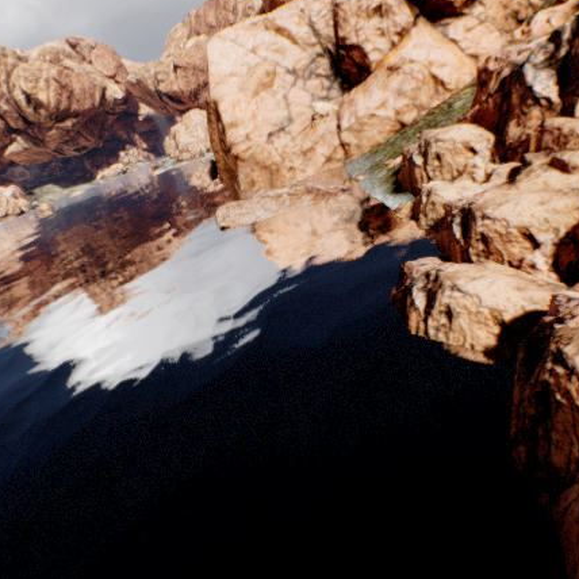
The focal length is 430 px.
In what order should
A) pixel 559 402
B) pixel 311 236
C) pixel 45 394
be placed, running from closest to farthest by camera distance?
pixel 559 402, pixel 45 394, pixel 311 236

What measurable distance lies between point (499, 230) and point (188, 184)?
6364cm

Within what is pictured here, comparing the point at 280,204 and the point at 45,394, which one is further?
the point at 280,204

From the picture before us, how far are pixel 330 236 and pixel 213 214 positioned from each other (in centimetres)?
2164

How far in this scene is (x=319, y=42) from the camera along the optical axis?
193 ft

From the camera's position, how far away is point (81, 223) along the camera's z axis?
7310cm

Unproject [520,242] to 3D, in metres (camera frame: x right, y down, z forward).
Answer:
(10.03, -2.10, 20.23)

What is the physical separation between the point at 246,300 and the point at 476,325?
44.8 ft

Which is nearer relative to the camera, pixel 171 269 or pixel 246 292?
pixel 246 292

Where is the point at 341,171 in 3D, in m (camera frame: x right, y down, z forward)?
(5.69, -13.60, 50.11)

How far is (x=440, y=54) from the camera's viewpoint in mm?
50481

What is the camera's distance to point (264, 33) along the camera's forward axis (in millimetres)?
58751

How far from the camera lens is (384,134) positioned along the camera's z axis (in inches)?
1943

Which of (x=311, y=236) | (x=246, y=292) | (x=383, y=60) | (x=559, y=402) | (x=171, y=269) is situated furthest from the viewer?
(x=383, y=60)

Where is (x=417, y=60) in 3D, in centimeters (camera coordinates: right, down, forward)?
(1429, -2625, 5073)

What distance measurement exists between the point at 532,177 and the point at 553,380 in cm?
1547

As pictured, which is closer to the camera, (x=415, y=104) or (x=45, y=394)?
(x=45, y=394)

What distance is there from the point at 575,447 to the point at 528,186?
15.6m

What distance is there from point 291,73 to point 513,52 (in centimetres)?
3470

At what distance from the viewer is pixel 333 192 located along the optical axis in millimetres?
41456

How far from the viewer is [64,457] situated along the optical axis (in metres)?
18.1

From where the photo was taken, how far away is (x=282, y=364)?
65.6 ft

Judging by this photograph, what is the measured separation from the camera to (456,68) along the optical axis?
50.3 m
